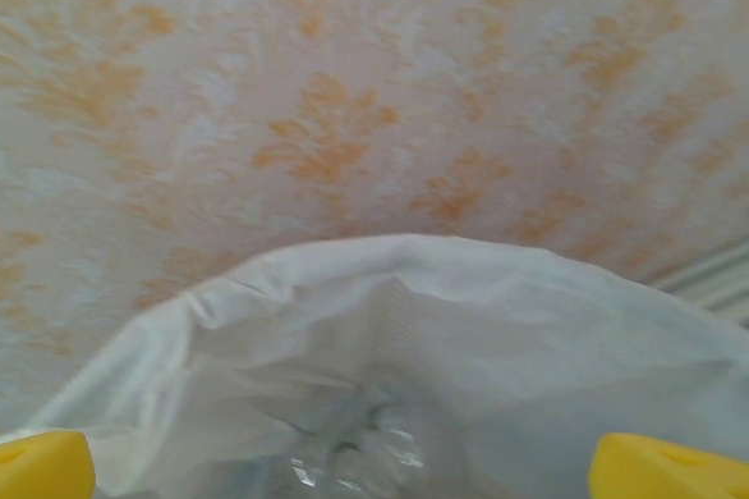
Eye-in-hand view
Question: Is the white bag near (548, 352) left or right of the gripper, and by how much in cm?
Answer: Right by 6.9 centimeters

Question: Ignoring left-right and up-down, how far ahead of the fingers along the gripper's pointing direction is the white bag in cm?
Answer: 6.9 centimeters

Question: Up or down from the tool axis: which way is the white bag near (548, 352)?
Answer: Down

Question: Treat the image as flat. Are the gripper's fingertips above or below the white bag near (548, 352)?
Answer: Below

